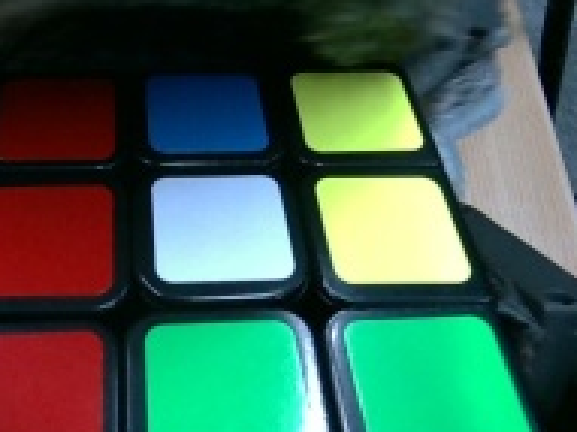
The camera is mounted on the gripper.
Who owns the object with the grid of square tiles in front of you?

I can't tell who owns it from what I see.

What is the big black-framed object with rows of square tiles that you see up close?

It is a Rubik's-style puzzle cube.

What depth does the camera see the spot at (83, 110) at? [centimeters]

~9.2cm.

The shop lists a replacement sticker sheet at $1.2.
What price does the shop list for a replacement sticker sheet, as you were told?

The replacement sticker sheet is listed at $1.2.

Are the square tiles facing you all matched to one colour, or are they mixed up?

They are mixed up, with several different colours showing.

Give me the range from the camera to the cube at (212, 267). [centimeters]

~8.0cm.

